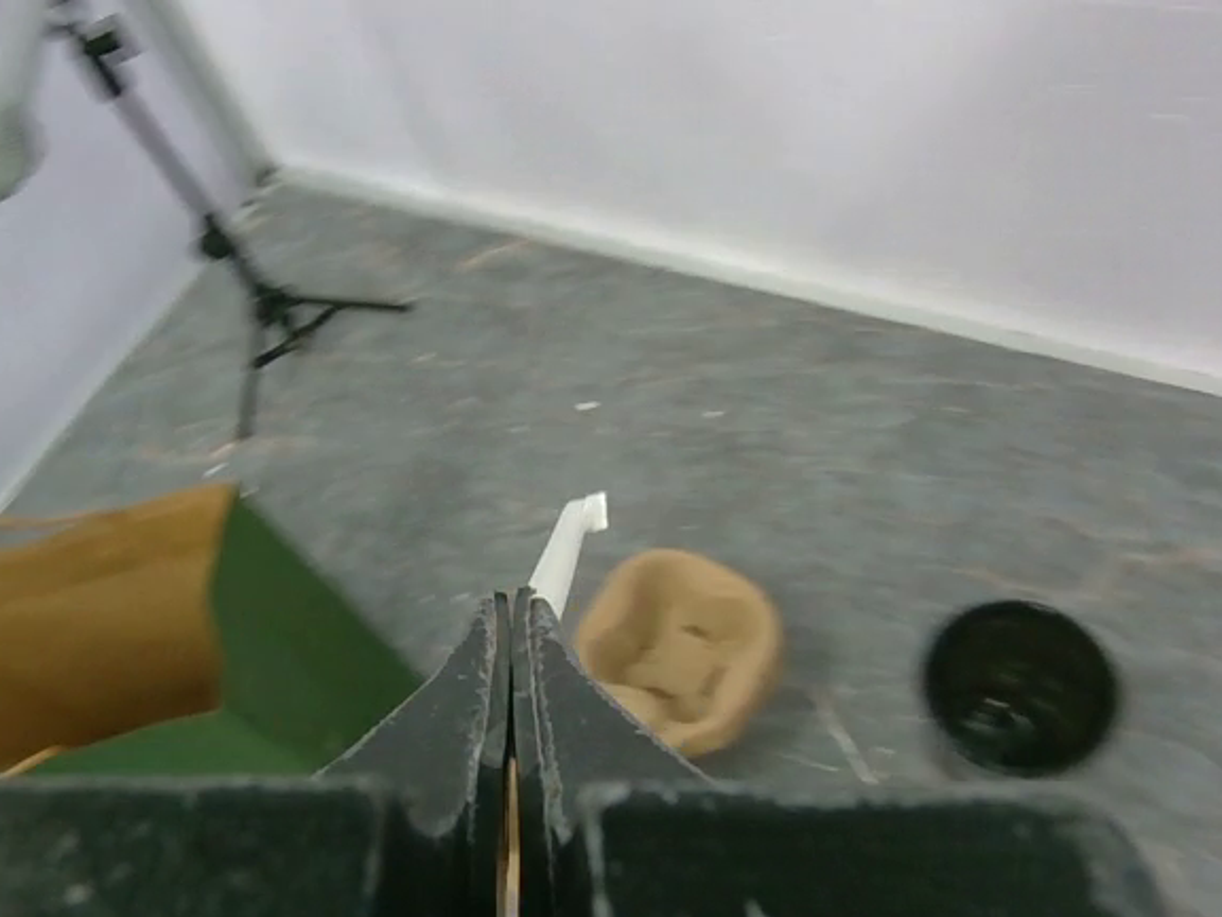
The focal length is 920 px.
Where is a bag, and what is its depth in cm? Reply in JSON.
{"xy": [136, 646], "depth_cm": 52.2}
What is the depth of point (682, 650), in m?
0.554
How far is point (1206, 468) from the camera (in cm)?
57.0
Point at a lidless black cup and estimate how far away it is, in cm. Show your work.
Pixel: (1019, 673)
Edges: (1021, 601), (1021, 775)
Size in the image = 775 − 601 = 174 px
Physical size ≈ 8.5 cm
Distance = focal length × physical size / size in the image = 920 × 8.5 / 174 = 44.9 cm
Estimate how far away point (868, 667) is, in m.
0.562
